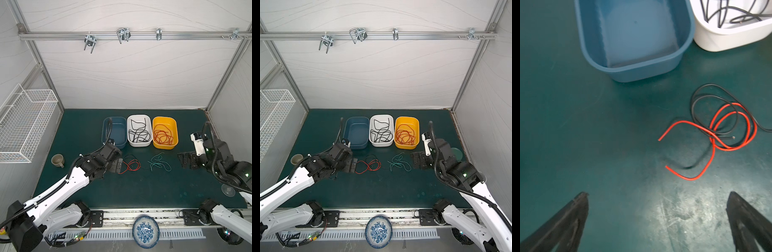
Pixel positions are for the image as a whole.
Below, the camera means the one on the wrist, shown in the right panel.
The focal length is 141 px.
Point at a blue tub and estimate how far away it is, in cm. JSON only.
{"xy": [642, 74], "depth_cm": 22.6}
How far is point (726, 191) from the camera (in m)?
0.22
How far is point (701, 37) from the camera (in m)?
0.23
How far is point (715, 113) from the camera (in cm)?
24.3
